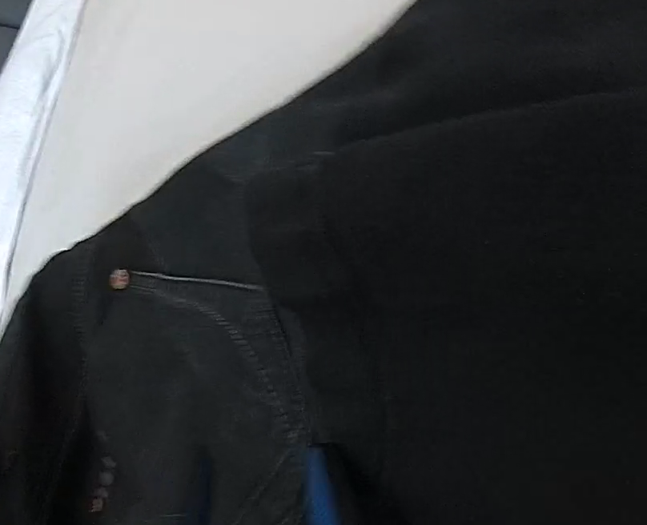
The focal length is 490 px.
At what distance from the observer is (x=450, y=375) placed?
4.86 inches

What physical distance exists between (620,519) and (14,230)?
0.997 meters

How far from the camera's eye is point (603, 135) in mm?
105

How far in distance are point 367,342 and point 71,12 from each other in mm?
1108

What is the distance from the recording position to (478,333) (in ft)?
0.398

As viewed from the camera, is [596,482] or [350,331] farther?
[350,331]

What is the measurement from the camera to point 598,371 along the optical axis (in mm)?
102

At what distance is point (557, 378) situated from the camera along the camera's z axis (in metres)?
0.108

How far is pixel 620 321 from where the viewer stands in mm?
101

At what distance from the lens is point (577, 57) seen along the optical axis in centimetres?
12.0

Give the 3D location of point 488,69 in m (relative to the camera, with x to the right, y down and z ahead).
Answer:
(0.051, -0.060, 0.138)

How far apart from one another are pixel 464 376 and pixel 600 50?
101 mm

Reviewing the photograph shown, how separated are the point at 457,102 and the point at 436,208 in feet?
0.136

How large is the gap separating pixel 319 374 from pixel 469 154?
0.075 meters

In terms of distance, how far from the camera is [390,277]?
0.132m

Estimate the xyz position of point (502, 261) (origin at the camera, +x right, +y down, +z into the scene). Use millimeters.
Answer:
(44, -1, 117)

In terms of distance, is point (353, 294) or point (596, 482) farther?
point (353, 294)

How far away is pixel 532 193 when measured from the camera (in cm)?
11.4

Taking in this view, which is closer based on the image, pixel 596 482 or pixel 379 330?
pixel 596 482

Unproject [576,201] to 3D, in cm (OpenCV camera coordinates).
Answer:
(6.1, -1.7, 10.8)

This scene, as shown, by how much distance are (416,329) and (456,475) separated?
0.040 meters
